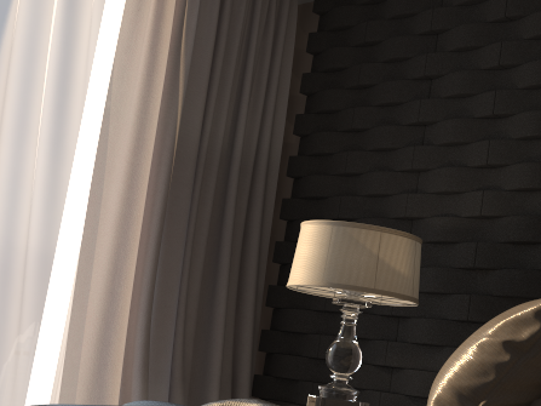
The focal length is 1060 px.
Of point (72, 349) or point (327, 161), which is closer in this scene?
point (72, 349)

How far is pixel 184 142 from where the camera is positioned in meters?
4.60

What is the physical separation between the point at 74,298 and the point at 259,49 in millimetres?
1467

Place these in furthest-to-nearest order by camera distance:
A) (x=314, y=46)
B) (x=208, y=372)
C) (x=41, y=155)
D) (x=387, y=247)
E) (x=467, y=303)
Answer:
(x=314, y=46) → (x=208, y=372) → (x=41, y=155) → (x=467, y=303) → (x=387, y=247)

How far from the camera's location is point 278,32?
506 cm

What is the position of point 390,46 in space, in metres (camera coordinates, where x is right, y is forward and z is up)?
(0.52, 4.56, 0.67)

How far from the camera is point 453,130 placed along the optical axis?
4.16 m

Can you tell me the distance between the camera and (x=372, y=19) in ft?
15.6

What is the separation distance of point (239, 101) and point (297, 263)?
1414 millimetres

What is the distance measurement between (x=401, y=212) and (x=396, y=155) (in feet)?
0.89

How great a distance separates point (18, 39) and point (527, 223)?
199 cm

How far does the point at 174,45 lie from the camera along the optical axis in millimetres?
4553

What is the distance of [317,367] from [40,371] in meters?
1.11

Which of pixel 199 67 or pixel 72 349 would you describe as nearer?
pixel 72 349

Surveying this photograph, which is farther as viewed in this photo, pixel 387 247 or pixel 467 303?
pixel 467 303

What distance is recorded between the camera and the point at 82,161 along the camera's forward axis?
429cm

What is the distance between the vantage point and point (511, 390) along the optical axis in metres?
2.39

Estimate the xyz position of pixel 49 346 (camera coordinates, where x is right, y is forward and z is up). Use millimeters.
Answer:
(-821, 4188, -536)

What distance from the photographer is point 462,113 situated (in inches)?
165

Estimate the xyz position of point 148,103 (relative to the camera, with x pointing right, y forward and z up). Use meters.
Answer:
(-0.49, 4.45, 0.41)

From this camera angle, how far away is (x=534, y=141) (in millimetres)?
3883

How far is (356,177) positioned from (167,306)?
3.14 ft

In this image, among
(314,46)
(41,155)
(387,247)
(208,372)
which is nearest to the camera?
(387,247)
